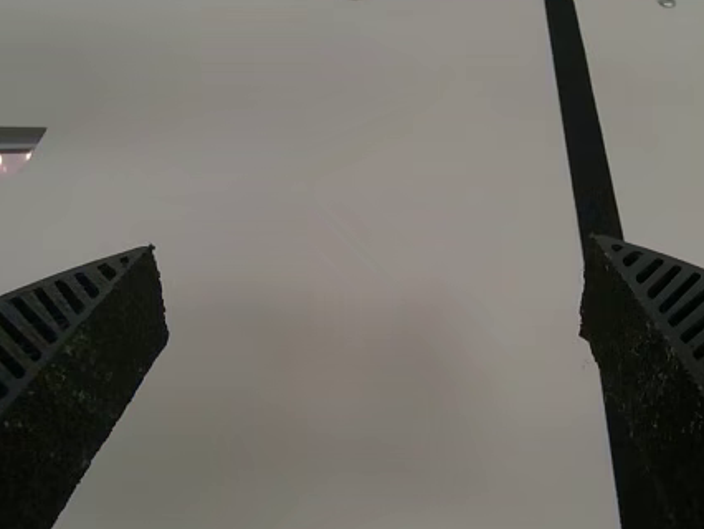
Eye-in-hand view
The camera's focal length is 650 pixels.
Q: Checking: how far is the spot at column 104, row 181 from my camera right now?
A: From the viewpoint of this photo, the spot at column 104, row 181 is 41.5 cm away.
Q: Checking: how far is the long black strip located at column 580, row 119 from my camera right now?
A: From the viewpoint of this photo, the long black strip located at column 580, row 119 is 42.2 cm away.
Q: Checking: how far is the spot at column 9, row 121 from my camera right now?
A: From the viewpoint of this photo, the spot at column 9, row 121 is 45.8 cm away.
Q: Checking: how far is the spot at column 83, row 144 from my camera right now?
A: From the viewpoint of this photo, the spot at column 83, row 144 is 43.8 cm away.
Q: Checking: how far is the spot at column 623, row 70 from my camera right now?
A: From the viewpoint of this photo, the spot at column 623, row 70 is 45.2 cm away.
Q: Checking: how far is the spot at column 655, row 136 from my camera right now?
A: From the viewpoint of this photo, the spot at column 655, row 136 is 40.8 cm away.
